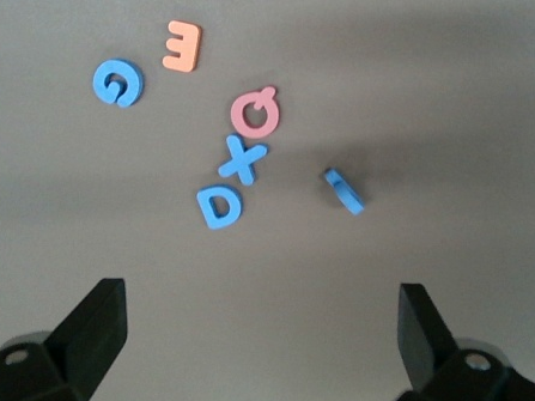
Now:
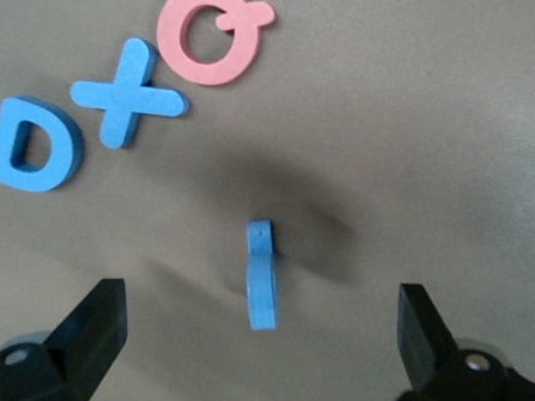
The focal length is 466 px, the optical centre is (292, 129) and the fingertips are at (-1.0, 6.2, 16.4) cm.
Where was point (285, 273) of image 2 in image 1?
[354, 184]
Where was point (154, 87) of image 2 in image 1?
[249, 149]
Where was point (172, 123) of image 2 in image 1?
[266, 158]
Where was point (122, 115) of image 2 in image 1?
[245, 168]
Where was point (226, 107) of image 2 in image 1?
[282, 136]
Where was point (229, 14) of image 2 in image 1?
[257, 101]
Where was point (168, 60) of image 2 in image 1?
[246, 135]
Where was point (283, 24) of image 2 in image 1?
[280, 88]
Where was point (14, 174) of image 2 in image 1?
[220, 220]
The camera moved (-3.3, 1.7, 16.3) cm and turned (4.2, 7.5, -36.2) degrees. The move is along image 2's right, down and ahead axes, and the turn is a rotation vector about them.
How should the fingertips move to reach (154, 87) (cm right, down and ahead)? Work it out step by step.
Same point in image 1: (249, 149)
Lens distortion: small
With the camera's turn undone = (249, 149) rotated by (-4.2, -7.5, 36.2) degrees = (176, 133)
Parallax in y = 133 − 87 = 46 px
Pixels from centre = 133 − 129 = 4 px
Depth = (focal length × move down − pixels from centre × move ahead) ÷ parallax = (466 × 1.7 − 4 × 16.3) ÷ 46 = (792.2 − 65.2) ÷ 46 = 727 ÷ 46 = 15.8 cm
Right of the camera = (x − centre x) × depth ÷ focal length = (154 − 292) × 15.8 ÷ 466 = -4.7 cm
Down from the camera = (y − centre y) × depth ÷ focal length = (87 − 129) × 15.8 ÷ 466 = -1.4 cm
From the fingertips = (right, down, depth) − fingertips = (-4.7, -1.4, 15.8) − (-1.0, 6.2, 16.4) = (-3.7, -7.6, -0.6) cm
Is that point where the fingertips would close? no
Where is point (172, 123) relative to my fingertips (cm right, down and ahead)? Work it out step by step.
Same point in image 1: (266, 158)
Lens distortion: small
With the camera's turn undone = (266, 158) rotated by (-4.2, -7.5, 36.2) degrees = (185, 151)
Parallax in y = 151 − 123 = 28 px
Pixels from centre = 151 − 129 = 22 px
Depth = (focal length × move down − pixels from centre × move ahead) ÷ parallax = (466 × 1.7 − 22 × 16.3) ÷ 28 = (792.2 − 358.6) ÷ 28 = 433.6 ÷ 28 = 15.5 cm
Right of the camera = (x − centre x) × depth ÷ focal length = (172 − 292) × 15.5 ÷ 466 = -4.0 cm
Down from the camera = (y − centre y) × depth ÷ focal length = (123 − 129) × 15.5 ÷ 466 = -0.2 cm
From the fingertips = (right, down, depth) − fingertips = (-4.0, -0.2, 15.5) − (-1.0, 6.2, 16.4) = (-3.0, -6.4, -0.9) cm
Is that point where the fingertips would close? no
